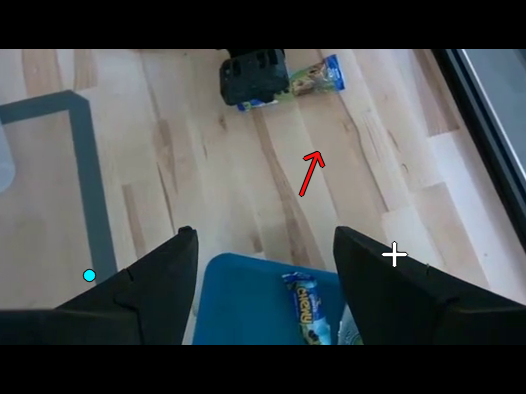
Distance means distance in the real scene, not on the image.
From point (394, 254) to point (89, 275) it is 326 mm.
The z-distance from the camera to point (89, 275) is 321 mm.
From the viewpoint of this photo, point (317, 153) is 367 mm away.
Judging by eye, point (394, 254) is 87 mm from the camera.
